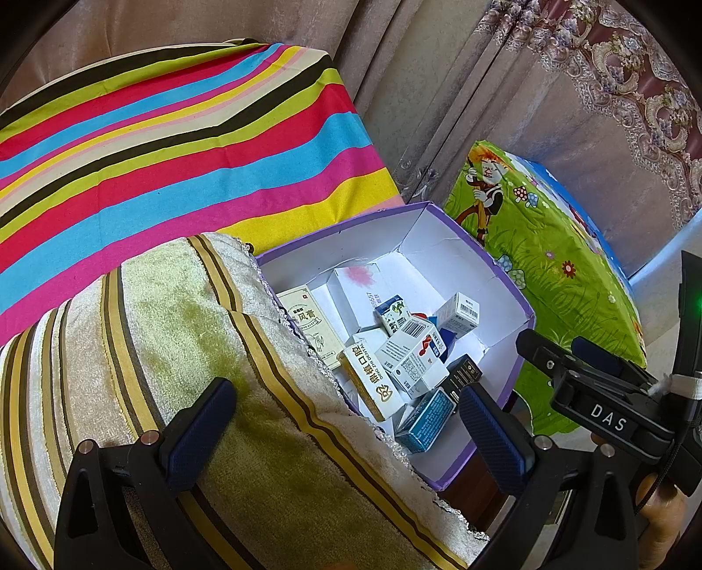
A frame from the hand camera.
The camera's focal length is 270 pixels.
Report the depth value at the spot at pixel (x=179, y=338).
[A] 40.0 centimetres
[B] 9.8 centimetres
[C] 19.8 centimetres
B
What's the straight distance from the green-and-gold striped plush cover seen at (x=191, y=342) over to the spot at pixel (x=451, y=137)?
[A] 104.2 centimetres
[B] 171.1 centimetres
A
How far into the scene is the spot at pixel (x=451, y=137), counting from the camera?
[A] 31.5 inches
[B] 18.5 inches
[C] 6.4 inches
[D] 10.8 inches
A
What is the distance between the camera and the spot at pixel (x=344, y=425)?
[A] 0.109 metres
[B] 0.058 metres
A
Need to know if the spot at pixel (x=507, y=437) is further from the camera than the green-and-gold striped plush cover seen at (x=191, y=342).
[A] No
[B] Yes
A
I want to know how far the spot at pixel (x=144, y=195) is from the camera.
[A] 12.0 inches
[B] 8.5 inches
B
